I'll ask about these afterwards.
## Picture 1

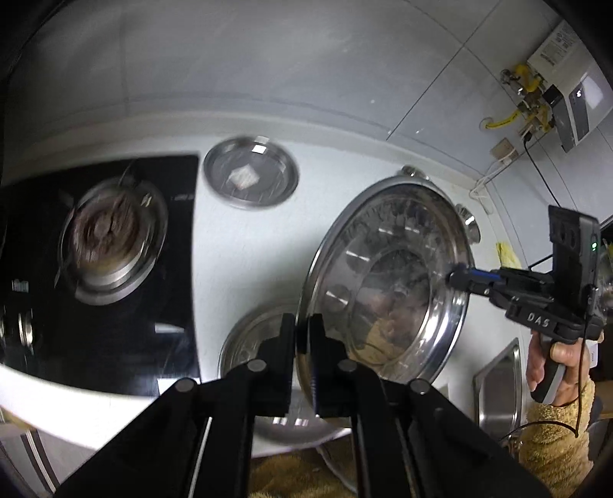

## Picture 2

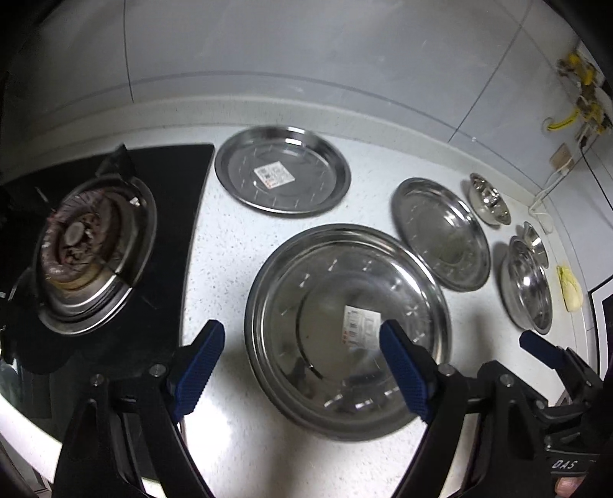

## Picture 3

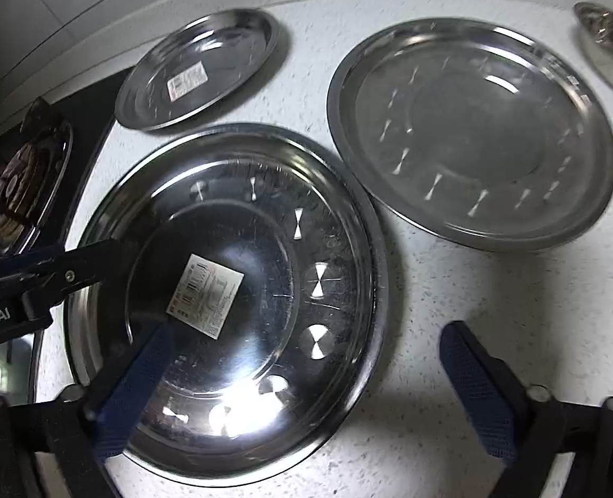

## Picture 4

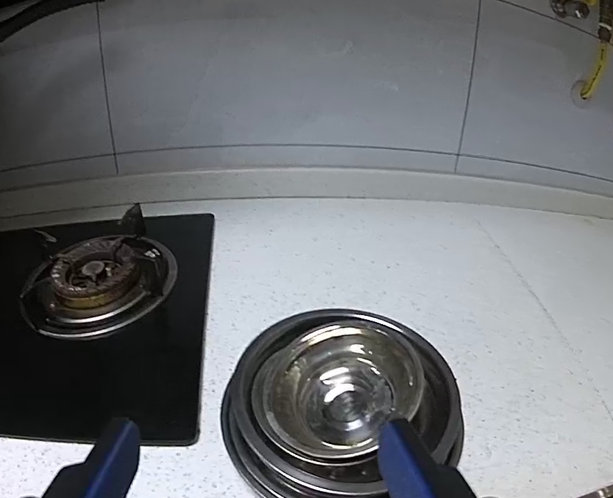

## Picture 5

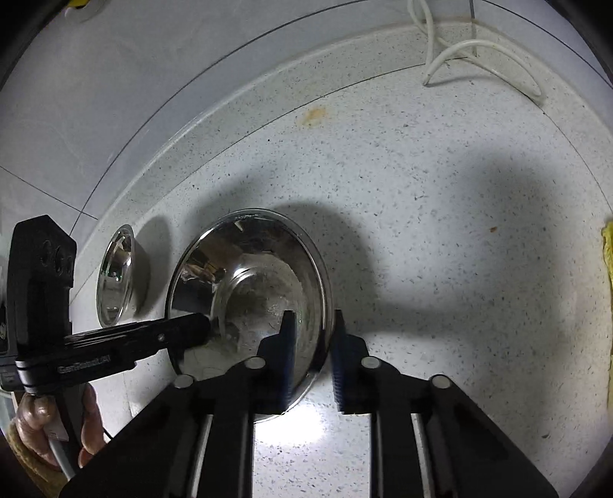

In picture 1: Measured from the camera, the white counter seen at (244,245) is 13.0 inches away.
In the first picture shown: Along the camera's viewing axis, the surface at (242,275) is 12.3 inches out.
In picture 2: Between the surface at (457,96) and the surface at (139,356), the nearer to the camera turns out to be the surface at (139,356).
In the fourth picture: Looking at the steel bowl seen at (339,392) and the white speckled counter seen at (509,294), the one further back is the white speckled counter.
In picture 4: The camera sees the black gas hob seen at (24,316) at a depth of 16.2 inches.
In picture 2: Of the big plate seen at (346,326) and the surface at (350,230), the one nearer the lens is the big plate seen at (346,326).
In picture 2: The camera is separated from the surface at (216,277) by 7.6 inches.
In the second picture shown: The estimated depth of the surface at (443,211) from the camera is 12.4 inches.
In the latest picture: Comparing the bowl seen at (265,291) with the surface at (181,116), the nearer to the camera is the bowl seen at (265,291).
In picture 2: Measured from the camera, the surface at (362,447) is 5.7 inches away.
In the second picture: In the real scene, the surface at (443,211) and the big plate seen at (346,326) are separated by 9.9 inches, point to point.
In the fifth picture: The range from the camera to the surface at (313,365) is 4.2 inches.
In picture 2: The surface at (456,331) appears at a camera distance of 8.5 inches.
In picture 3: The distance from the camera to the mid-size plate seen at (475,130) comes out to 6.1 inches.
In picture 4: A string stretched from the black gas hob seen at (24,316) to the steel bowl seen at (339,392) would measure 14.4 inches.
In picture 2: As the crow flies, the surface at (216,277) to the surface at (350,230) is 5.3 inches.
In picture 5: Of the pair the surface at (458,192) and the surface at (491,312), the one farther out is the surface at (458,192).
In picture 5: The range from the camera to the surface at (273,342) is 3.5 inches.
